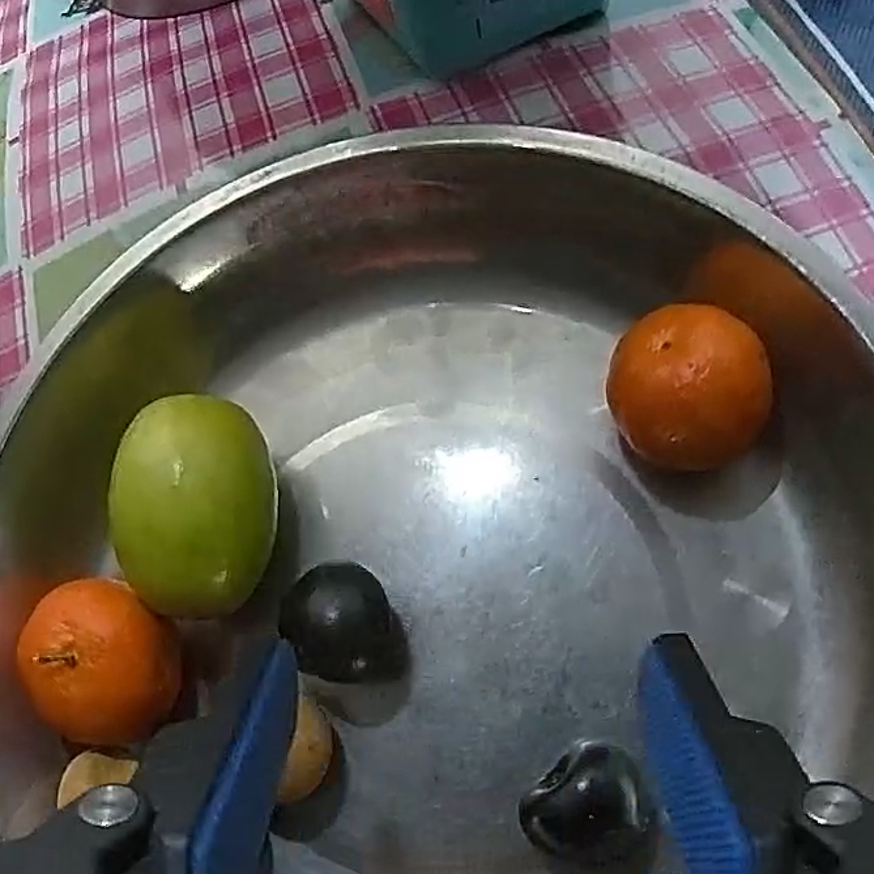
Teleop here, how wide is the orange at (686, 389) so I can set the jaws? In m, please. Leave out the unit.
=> 0.036
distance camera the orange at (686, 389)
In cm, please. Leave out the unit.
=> 16.0
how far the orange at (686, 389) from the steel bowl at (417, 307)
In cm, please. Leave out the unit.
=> 7.6
